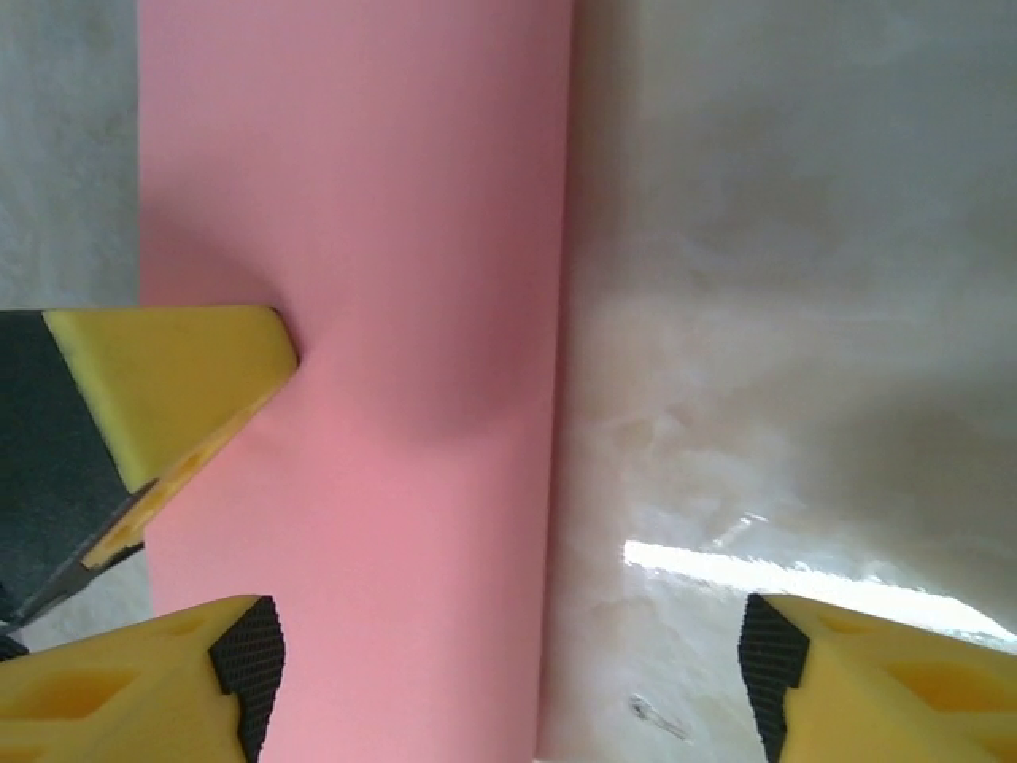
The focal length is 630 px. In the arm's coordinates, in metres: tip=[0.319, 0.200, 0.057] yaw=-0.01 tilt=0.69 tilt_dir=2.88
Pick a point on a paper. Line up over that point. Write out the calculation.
Paper: at (366, 399)
Spot straight below the gripper: (653, 509)
Gap right in the picture ≈ -0.050 m
Gap up in the picture ≈ 0.021 m
Picture right, in the arm's axes = (cos(yaw), sin(yaw)) = (cos(-0.01), sin(-0.01)) = (1.000, -0.010)
Picture up, in the arm's axes = (-sin(yaw), cos(yaw)) = (0.010, 1.000)
Move = gap right × picture right + gap up × picture up = -0.050 × (1.000, -0.010) + 0.021 × (0.010, 1.000) = (-0.050, 0.022) m
New position = tip + move = (0.319, 0.200) + (-0.050, 0.022) = (0.269, 0.222) m
Distance to move = √((-0.050)² + 0.022²) = 0.055 m
Lined up before the move (within 0.02 m)? 0.055 ≥ 0.02, so no
